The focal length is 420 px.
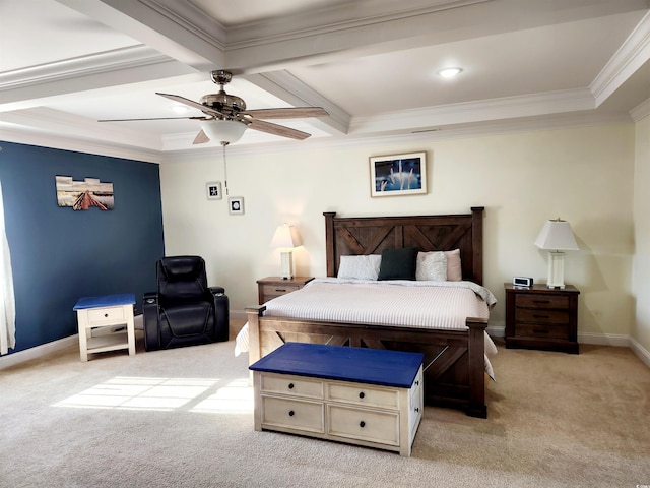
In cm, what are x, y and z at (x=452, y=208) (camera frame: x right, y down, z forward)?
(149, -41, 488)

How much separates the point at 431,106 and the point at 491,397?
2840mm

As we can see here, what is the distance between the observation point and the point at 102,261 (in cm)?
532

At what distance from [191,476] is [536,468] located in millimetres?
1932

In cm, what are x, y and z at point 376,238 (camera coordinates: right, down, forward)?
(63, -7, 511)

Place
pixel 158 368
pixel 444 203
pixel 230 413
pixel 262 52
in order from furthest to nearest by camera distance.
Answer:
1. pixel 444 203
2. pixel 158 368
3. pixel 230 413
4. pixel 262 52

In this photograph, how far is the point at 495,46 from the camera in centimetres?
283

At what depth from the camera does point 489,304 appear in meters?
4.25

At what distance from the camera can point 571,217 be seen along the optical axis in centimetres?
448

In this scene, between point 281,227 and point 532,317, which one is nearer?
point 532,317

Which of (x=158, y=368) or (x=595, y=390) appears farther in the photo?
(x=158, y=368)

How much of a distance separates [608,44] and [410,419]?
279 centimetres

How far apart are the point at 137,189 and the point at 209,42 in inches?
153

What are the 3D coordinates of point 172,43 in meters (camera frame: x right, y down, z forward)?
(-0.81, -1.06, 2.20)

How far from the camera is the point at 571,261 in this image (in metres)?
4.50

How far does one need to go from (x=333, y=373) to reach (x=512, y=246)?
3041 millimetres

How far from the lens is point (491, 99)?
412 cm

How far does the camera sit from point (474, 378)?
2.91 meters

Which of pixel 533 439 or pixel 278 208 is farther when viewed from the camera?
pixel 278 208

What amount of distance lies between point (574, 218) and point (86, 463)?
4815 mm

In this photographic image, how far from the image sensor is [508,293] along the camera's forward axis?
434 cm

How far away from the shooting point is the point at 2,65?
9.55 ft

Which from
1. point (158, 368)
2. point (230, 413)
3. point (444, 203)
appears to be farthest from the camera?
point (444, 203)
